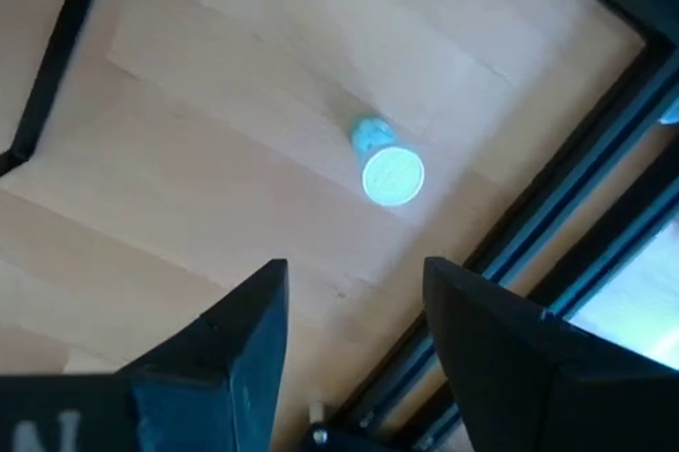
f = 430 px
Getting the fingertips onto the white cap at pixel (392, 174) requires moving 21 millimeters to the right, 6 millimeters up and 74 millimeters forward.
